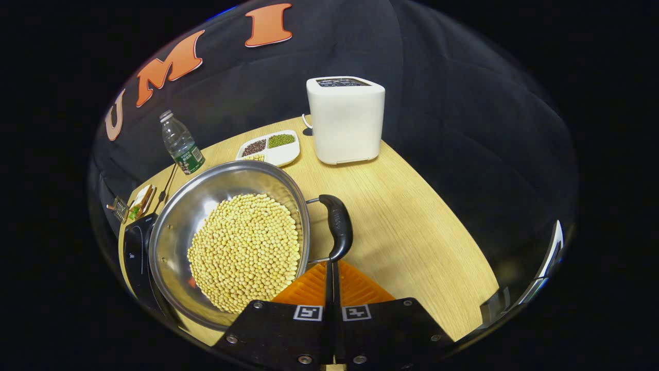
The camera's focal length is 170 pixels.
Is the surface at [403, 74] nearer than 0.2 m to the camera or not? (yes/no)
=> No.
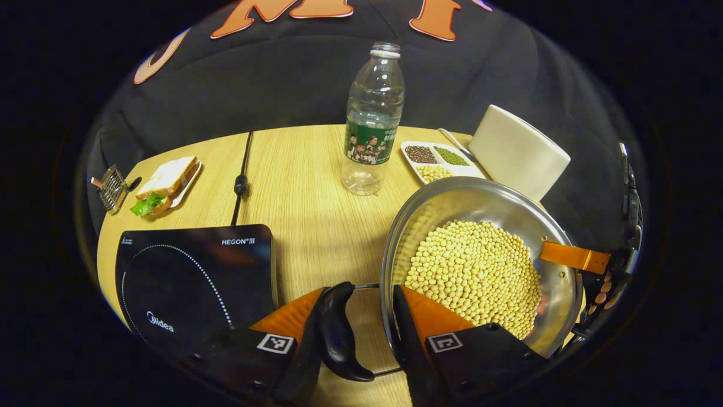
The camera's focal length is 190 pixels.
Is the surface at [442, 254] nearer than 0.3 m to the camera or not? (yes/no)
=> Yes.
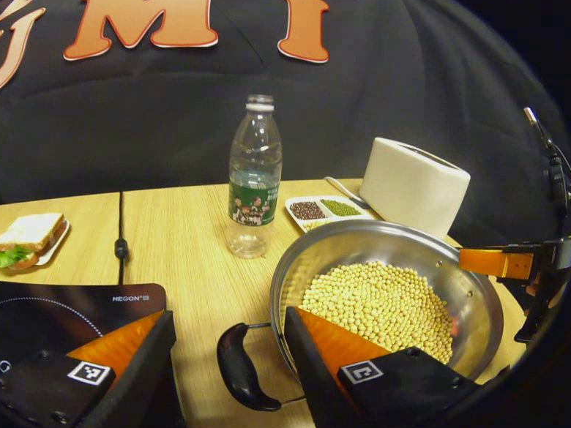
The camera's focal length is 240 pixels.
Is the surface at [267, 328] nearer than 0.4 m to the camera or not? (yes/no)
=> Yes.
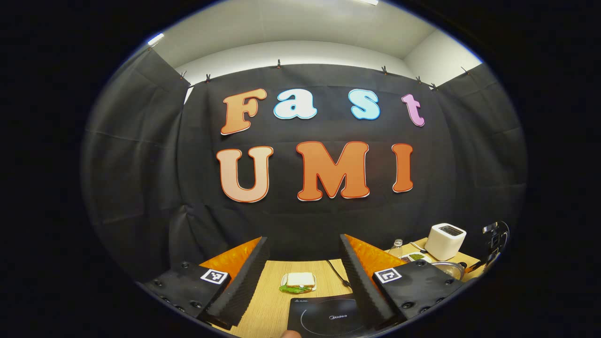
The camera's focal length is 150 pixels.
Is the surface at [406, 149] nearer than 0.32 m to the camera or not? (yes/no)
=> No.
